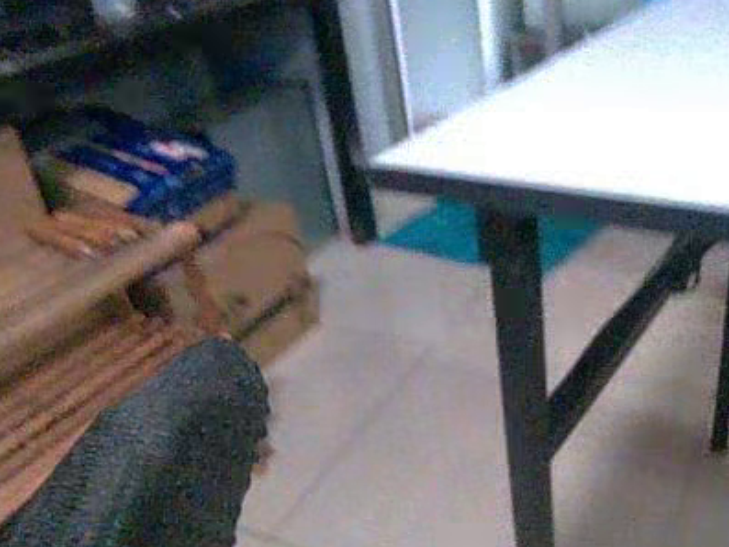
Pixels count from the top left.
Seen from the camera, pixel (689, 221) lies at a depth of thirty-five centimetres.
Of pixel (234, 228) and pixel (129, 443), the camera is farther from pixel (234, 228).
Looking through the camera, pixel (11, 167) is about one hundred eleven centimetres away.
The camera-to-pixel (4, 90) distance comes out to one hundred eight centimetres.
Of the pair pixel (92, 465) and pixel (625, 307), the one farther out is pixel (625, 307).
